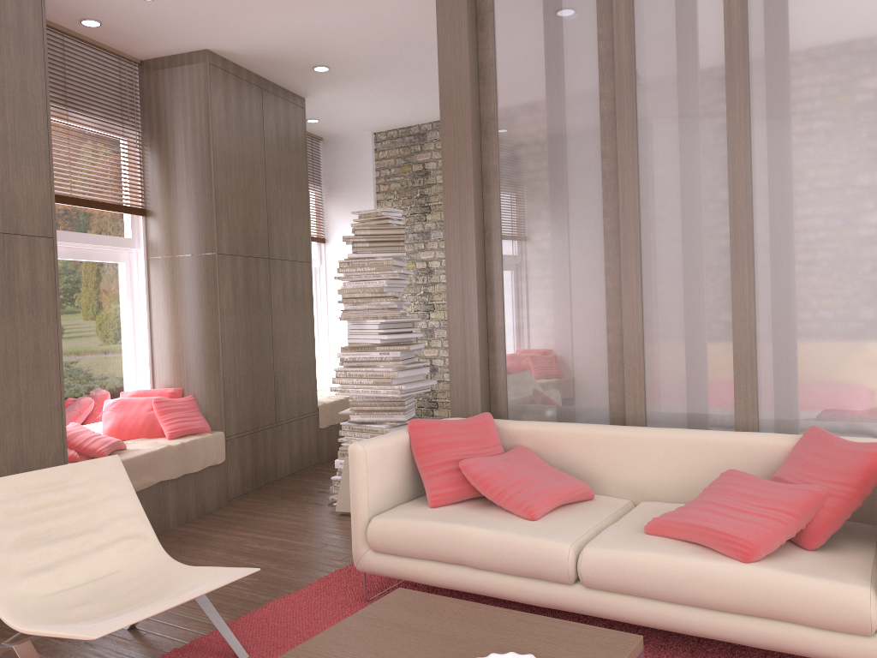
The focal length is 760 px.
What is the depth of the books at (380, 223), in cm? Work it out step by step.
Endpoints: (351, 224), (404, 223)
Real size ≈ 38.0 cm
Apparent size = √((404 - 351)² + (224 - 223)²) = 53 px
Distance = focal length · real size / apparent size = 760 · 38.0 / 53 = 544.9 cm
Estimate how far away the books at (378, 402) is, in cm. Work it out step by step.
Endpoints: (349, 403), (416, 401)
Real size ≈ 47.4 cm
Apparent size = √((416 - 349)² + (403 - 401)²) = 67 px
Distance = focal length · real size / apparent size = 760 · 47.4 / 67 = 537.7 cm
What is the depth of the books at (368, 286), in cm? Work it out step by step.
Endpoints: (340, 286), (403, 287)
Real size ≈ 45.3 cm
Apparent size = √((403 - 340)² + (287 - 286)²) = 63 px
Distance = focal length · real size / apparent size = 760 · 45.3 / 63 = 546.5 cm
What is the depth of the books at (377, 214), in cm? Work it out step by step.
Endpoints: (352, 212), (403, 213)
Real size ≈ 35.8 cm
Apparent size = √((403 - 352)² + (213 - 212)²) = 51 px
Distance = focal length · real size / apparent size = 760 · 35.8 / 51 = 533.5 cm
